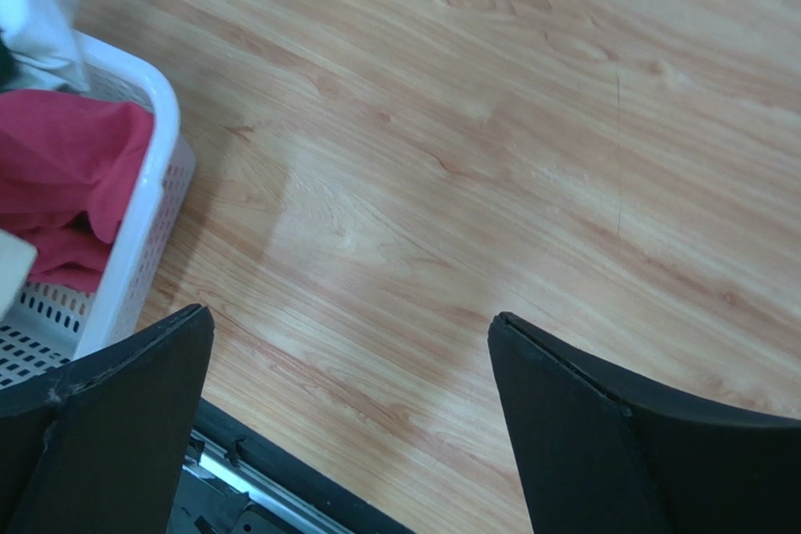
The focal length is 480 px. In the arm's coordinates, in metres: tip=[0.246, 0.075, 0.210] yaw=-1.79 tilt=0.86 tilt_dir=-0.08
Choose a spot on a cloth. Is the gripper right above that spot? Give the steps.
Cloth: pixel (39, 152)
Spot straight below the gripper: (398, 279)
Error right in the image ≈ -0.191 m
Error up in the image ≈ 0.077 m
Image right, in the arm's axes = (cos(yaw), sin(yaw)) = (cos(-1.79), sin(-1.79)) = (-0.217, -0.976)
Image up, in the arm's axes = (-sin(yaw), cos(yaw)) = (0.976, -0.217)
Move = error right * image right + error up * image up = -0.191 * (-0.217, -0.976) + 0.077 * (0.976, -0.217) = (0.117, 0.170) m
New position = tip + move = (0.246, 0.075) + (0.117, 0.170) = (0.363, 0.245) m
Length of the move = sqrt(0.117^2 + 0.170^2) = 0.206 m
Lined up (within 0.02 m)? 0.206 >= 0.02, so no
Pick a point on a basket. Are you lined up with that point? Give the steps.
Basket: pixel (62, 323)
Spot straight below the gripper: (398, 279)
Error right in the image ≈ -0.281 m
Error up in the image ≈ -0.038 m
Image right, in the arm's axes = (cos(yaw), sin(yaw)) = (cos(-1.79), sin(-1.79)) = (-0.217, -0.976)
Image up, in the arm's axes = (-sin(yaw), cos(yaw)) = (0.976, -0.217)
Move = error right * image right + error up * image up = -0.281 * (-0.217, -0.976) + (-0.038) * (0.976, -0.217) = (0.024, 0.283) m
New position = tip + move = (0.246, 0.075) + (0.024, 0.283) = (0.270, 0.358) m
Length of the move = sqrt(0.024^2 + 0.283^2) = 0.284 m
Lined up (within 0.02 m)? 0.284 >= 0.02, so no
